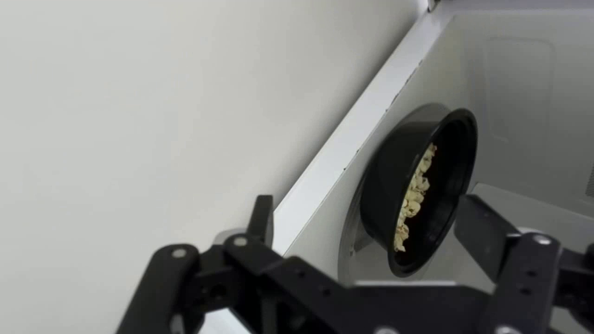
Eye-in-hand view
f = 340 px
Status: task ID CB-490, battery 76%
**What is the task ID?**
The task ID is CB-490.

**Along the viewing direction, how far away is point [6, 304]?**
Somewhere near 20.6 cm.

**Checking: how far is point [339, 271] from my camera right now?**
Its depth is about 37.6 cm.

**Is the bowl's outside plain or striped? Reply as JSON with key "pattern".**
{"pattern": "plain"}

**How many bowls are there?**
There is one bowl.

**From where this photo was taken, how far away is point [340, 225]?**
Point [340, 225] sits about 34.8 cm away.

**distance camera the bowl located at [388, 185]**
Looks like 31.7 cm.

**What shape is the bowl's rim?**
The bowl's rim is round.

